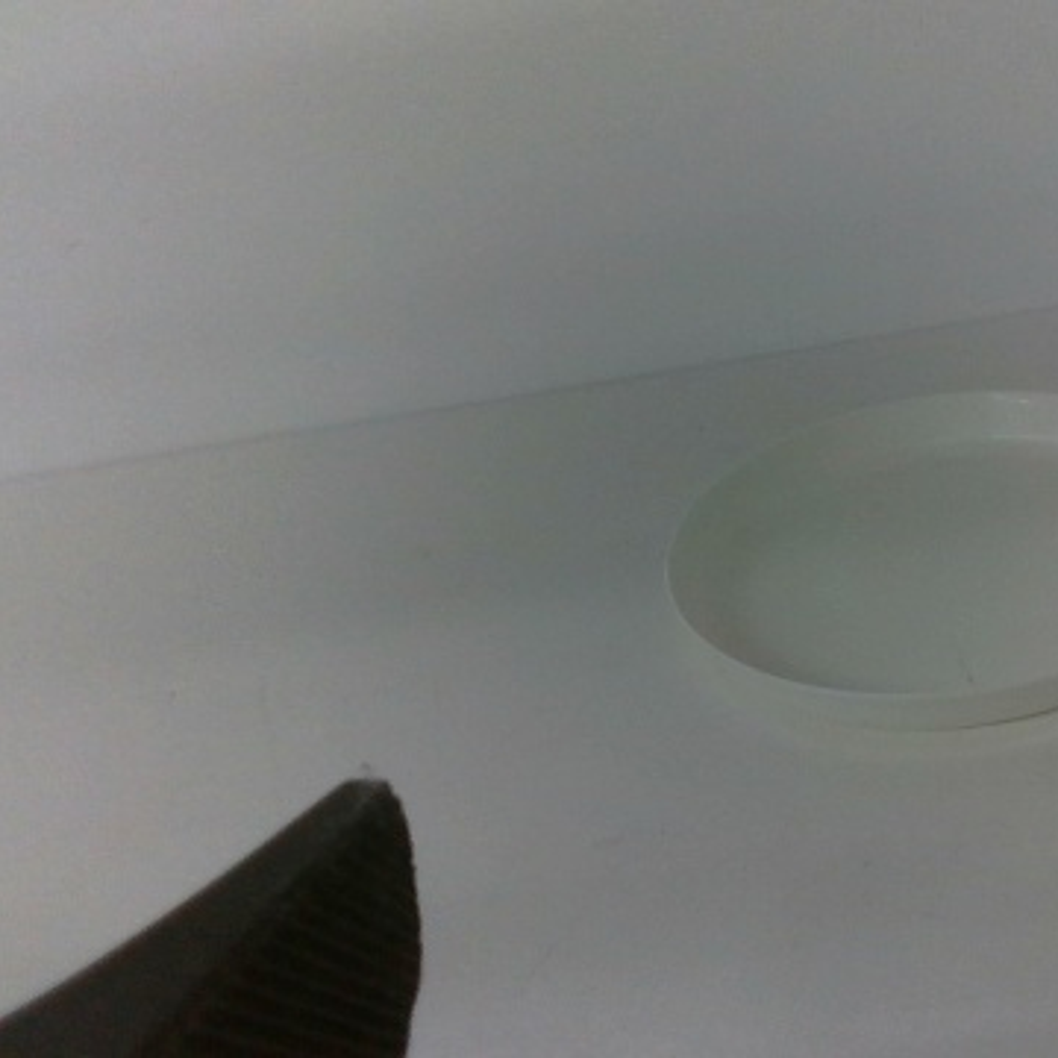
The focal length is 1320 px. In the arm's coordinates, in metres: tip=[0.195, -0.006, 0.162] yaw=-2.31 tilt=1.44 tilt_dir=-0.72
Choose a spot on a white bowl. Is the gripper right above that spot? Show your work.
White bowl: pixel (950, 553)
Where the gripper would land: below the picture
Error right in the picture ≈ 0.039 m
Error up in the picture ≈ 0.306 m
Picture right, in the arm's axes = (cos(yaw), sin(yaw)) = (cos(-2.31), sin(-2.31)) = (-0.674, -0.739)
Picture up, in the arm's axes = (-sin(yaw), cos(yaw)) = (0.739, -0.674)
Move = error right · picture right + error up · picture up = 0.039 · (-0.674, -0.739) + 0.306 · (0.739, -0.674) = (0.200, -0.235) m
Target = tip + move = (0.195, -0.006) + (0.200, -0.235) = (0.395, -0.241) m
Distance to move = √(0.200² + (-0.235)²) = 0.309 m
Lined up (within 0.02 m)? 0.309 ≥ 0.02, so no
